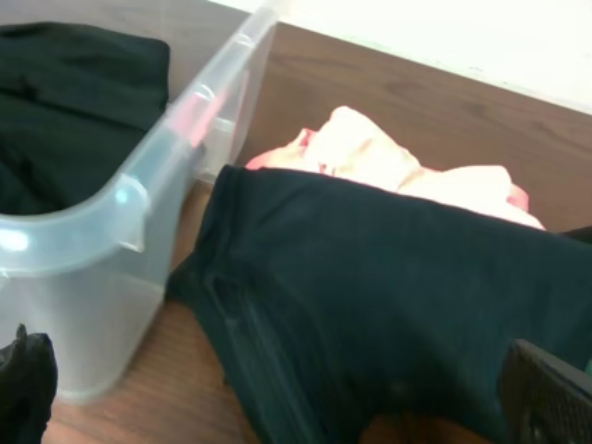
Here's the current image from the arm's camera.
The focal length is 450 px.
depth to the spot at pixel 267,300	23.2cm.
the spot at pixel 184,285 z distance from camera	24.6cm.
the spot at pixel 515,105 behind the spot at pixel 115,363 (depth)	32.0cm.
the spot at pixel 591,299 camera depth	22.2cm.
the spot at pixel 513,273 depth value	22.8cm.
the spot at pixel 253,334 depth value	22.3cm.
